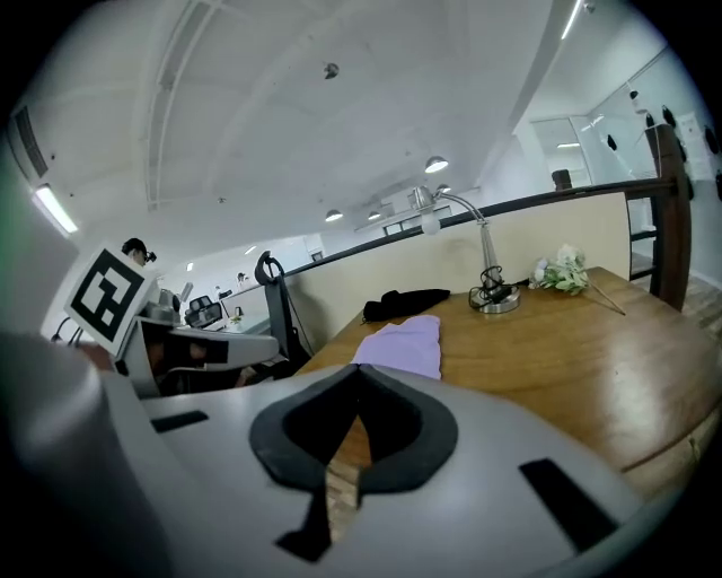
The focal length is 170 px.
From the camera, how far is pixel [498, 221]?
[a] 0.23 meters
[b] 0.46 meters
b
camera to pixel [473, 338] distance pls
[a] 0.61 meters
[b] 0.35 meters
b
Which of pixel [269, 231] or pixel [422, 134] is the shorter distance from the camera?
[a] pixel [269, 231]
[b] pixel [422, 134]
b
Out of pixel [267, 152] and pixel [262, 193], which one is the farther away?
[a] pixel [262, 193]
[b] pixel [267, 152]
a
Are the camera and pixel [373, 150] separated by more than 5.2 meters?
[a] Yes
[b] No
b
